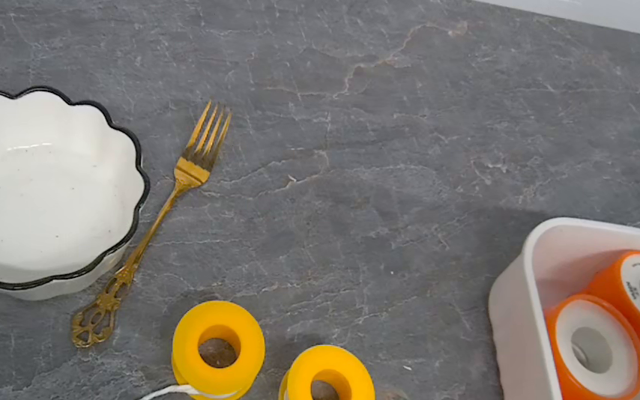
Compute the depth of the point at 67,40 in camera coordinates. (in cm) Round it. Looks like 43 cm.
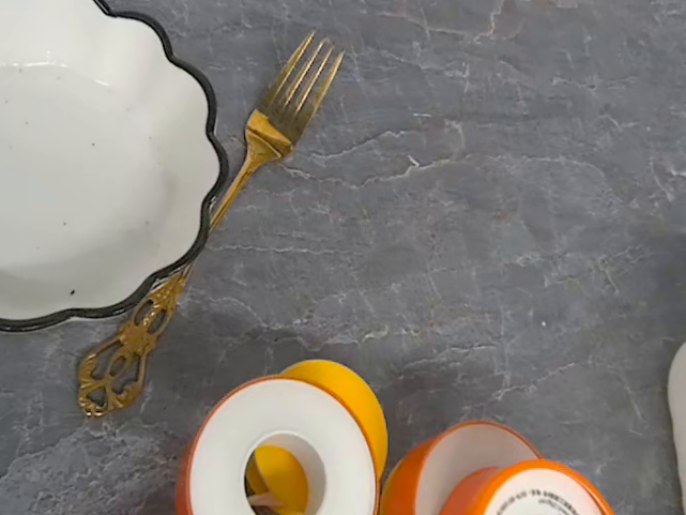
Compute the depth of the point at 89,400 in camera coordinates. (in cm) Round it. Looks like 29 cm.
